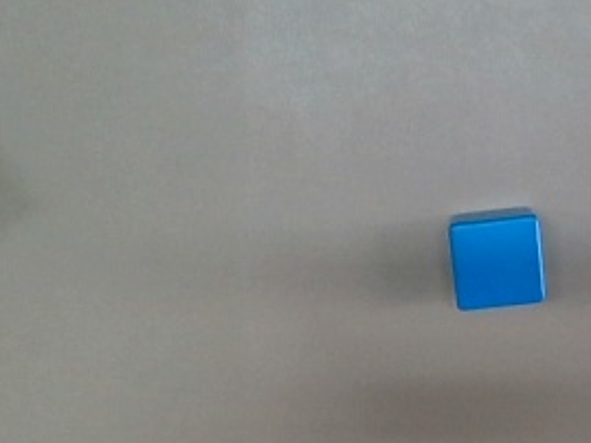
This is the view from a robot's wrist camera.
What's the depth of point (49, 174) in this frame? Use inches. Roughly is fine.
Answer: 22 inches
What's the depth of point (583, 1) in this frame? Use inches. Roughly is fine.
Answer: 19 inches
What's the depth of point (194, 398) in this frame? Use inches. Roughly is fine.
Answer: 22 inches
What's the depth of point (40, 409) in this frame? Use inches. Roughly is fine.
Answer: 23 inches
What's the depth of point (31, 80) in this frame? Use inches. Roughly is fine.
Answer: 22 inches
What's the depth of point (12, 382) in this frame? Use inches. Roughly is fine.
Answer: 23 inches
